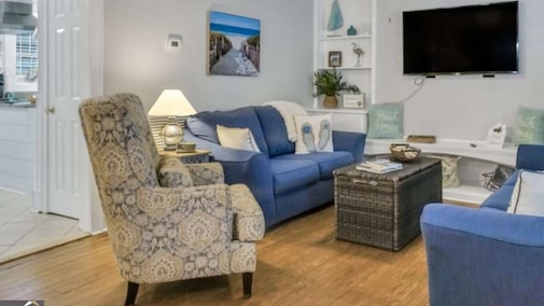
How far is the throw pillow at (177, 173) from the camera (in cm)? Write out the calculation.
Edges: (158, 174), (190, 174)
Actual span ≈ 17.9 cm
Span in pixels = 190 − 158 = 32 px
Focal length ≈ 450 px
Depth = focal length × actual span / span in pixels = 450 × 17.9 / 32 = 251.7 cm
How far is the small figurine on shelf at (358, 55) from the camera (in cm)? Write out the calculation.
Edges: (355, 42), (360, 66)
Actual span ≈ 30.2 cm
Span in pixels = √((360 − 355)² + (66 − 42)²) = 25 px
Depth = focal length × actual span / span in pixels = 450 × 30.2 / 25 = 543.6 cm
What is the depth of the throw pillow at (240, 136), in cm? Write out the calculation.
Edges: (216, 125), (259, 151)
Actual span ≈ 41.7 cm
Span in pixels = √((259 − 216)² + (151 − 125)²) = 50 px
Depth = focal length × actual span / span in pixels = 450 × 41.7 / 50 = 375.3 cm
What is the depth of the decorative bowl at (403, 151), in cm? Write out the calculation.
Edges: (390, 152), (420, 153)
Actual span ≈ 24.7 cm
Span in pixels = √((420 − 390)² + (153 − 152)²) = 30 px
Depth = focal length × actual span / span in pixels = 450 × 24.7 / 30 = 370.5 cm
